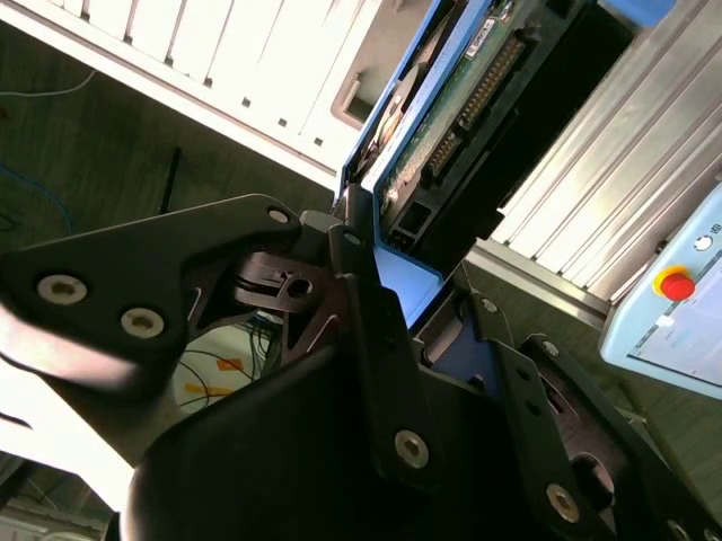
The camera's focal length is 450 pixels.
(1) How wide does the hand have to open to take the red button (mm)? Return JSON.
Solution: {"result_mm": 31}
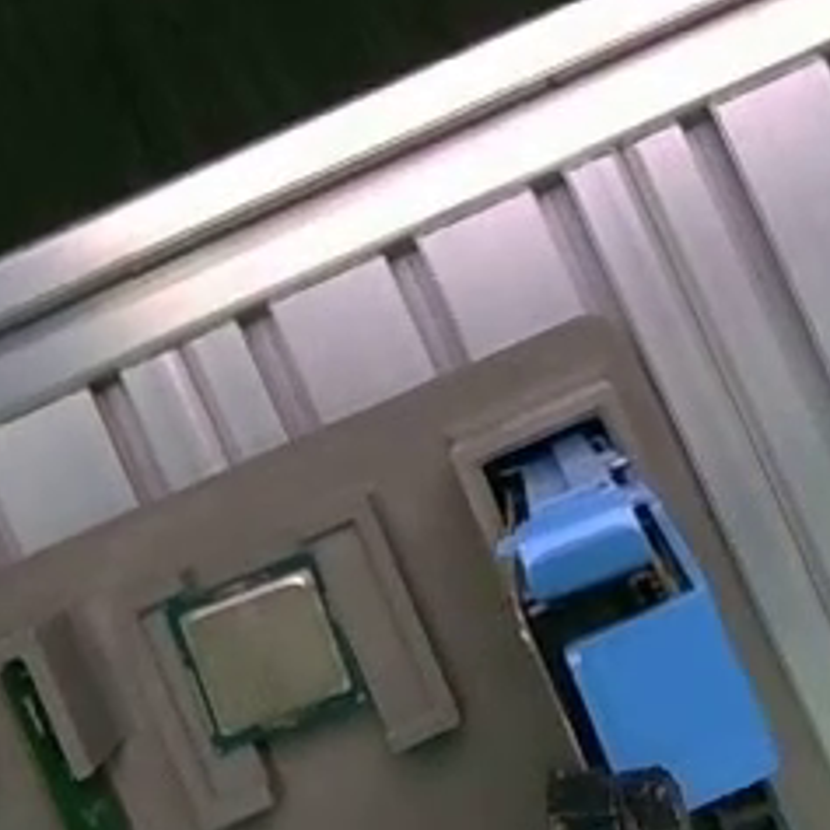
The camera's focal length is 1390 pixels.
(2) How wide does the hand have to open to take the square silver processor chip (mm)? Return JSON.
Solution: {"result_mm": 33}
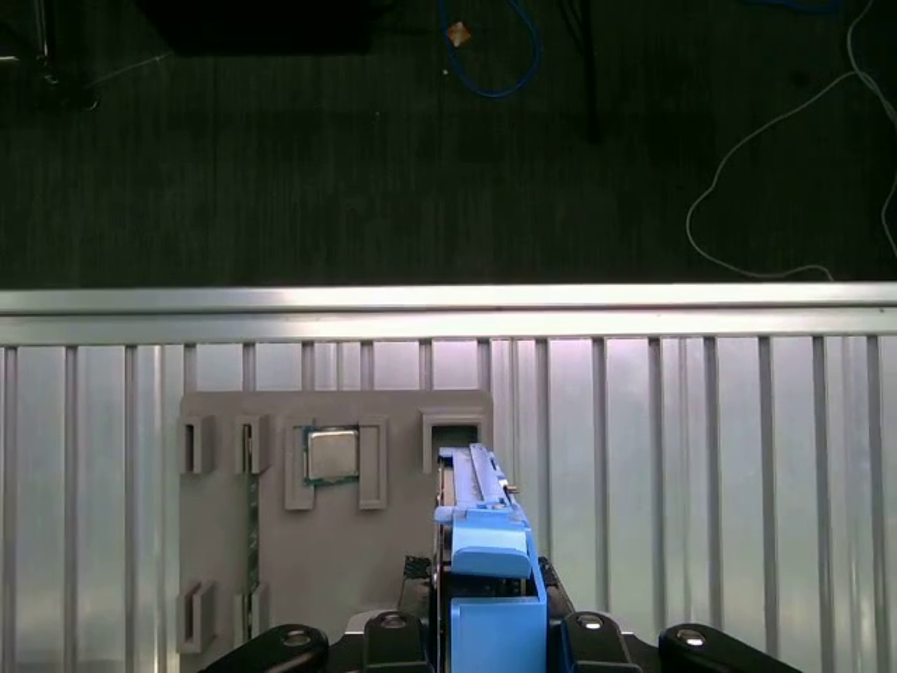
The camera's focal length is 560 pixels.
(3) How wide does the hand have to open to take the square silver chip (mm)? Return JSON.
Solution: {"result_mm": 33}
